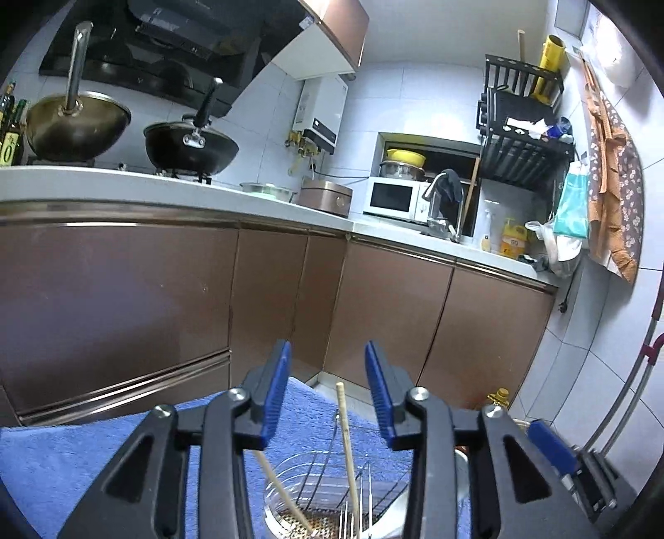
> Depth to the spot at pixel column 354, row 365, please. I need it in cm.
111.4 centimeters
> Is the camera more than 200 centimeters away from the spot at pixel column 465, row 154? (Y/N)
N
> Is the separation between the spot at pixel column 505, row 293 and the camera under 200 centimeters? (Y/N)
Y
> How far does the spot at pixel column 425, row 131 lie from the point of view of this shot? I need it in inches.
53.2 inches
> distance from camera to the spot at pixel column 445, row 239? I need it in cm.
129.6 centimeters
